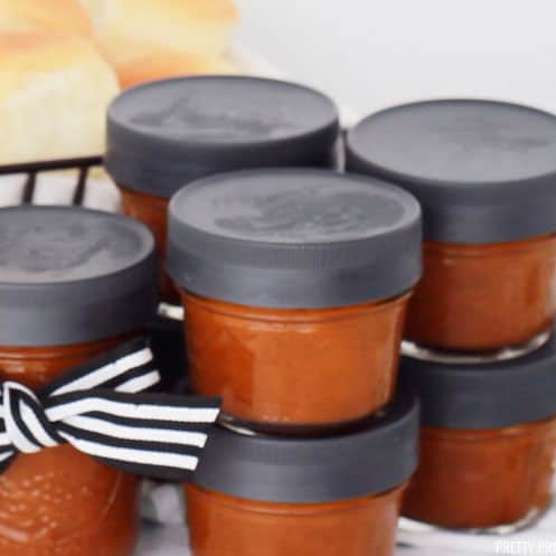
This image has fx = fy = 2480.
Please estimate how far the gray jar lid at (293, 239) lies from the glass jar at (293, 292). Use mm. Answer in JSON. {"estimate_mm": 15}
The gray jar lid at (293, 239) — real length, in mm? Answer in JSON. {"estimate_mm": 72}
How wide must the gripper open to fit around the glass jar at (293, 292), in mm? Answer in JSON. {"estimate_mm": 75}
